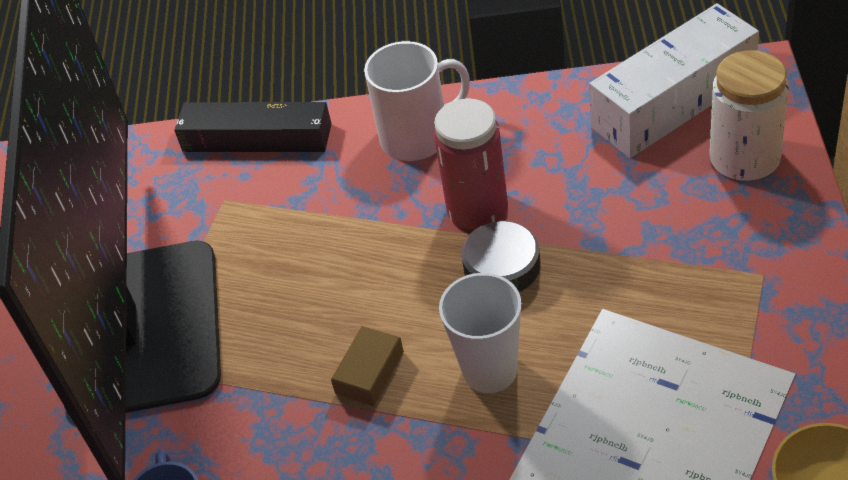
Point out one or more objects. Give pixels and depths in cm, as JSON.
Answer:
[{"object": "jar", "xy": [471, 163], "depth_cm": 144.8}, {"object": "monitor", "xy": [88, 246], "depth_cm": 131.3}]

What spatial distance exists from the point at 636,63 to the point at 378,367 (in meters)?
0.482

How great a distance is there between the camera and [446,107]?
1461 millimetres

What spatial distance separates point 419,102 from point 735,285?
0.411 meters

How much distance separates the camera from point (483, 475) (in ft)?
4.370

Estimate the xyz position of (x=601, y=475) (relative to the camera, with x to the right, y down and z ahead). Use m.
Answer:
(0.173, 0.229, 1.314)

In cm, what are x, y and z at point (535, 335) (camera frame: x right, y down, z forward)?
(11.8, 10.1, 143.2)

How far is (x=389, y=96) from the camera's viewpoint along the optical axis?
1.544 metres

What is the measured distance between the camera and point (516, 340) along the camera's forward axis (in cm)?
134.3

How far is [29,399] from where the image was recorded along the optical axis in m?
1.462

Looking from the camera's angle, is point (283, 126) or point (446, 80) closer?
point (283, 126)

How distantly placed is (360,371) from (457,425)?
0.115 metres

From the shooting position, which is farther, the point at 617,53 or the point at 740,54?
the point at 617,53

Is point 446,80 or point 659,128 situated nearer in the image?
point 659,128

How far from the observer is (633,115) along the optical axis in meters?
1.530

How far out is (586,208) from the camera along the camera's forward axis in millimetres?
1538

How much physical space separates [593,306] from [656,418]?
154 millimetres

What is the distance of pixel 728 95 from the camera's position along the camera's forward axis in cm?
144.9
